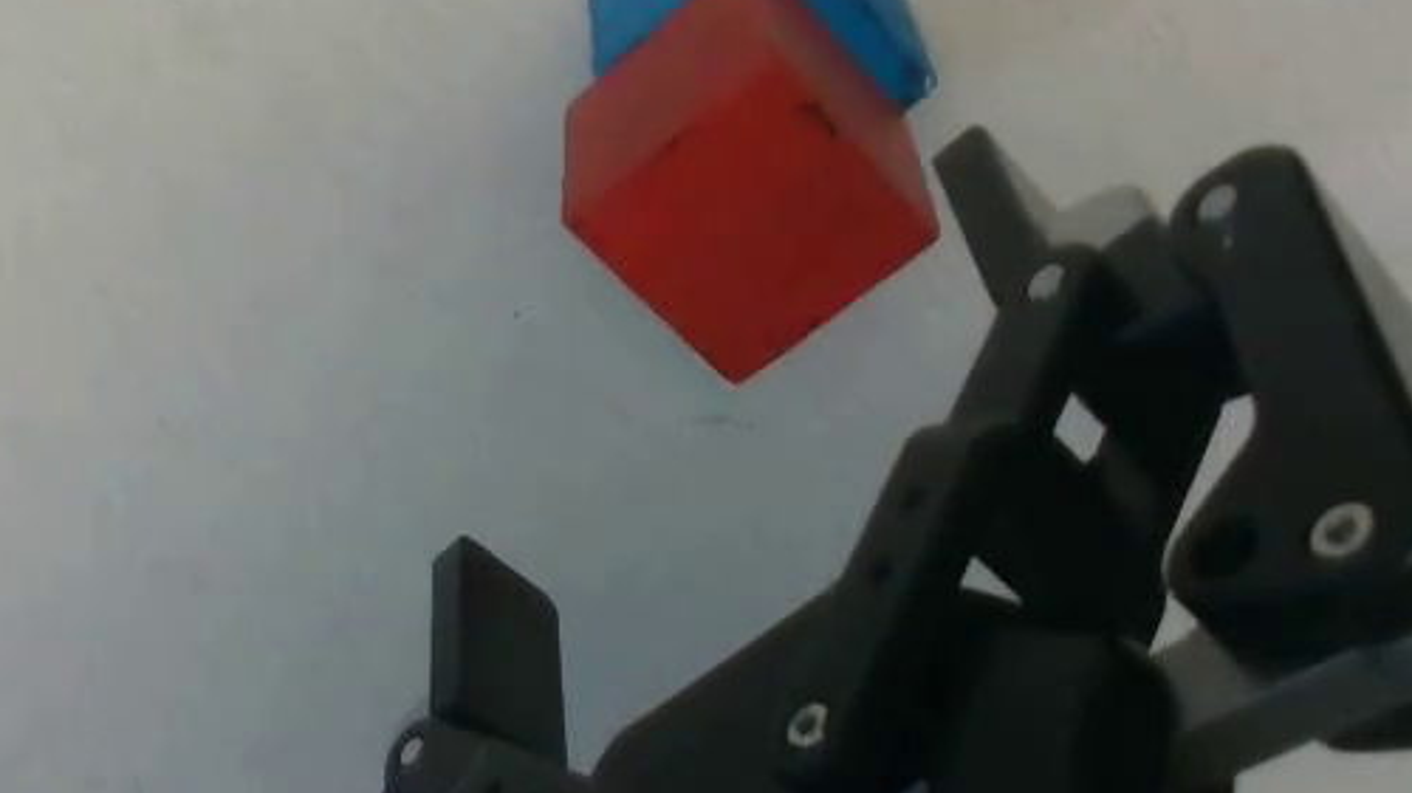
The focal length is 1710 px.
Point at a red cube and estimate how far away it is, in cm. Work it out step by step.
Pixel: (744, 173)
Opposite edges: (633, 53), (848, 300)
Size in the image = √((848 − 633)² + (300 − 53)²) = 327 px
Actual size ≈ 6.3 cm
Depth = focal length × actual size ÷ size in the image = 1710 × 6.3 ÷ 327 = 32.9 cm
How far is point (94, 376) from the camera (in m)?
0.45
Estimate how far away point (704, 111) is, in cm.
29.6
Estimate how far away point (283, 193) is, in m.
0.41
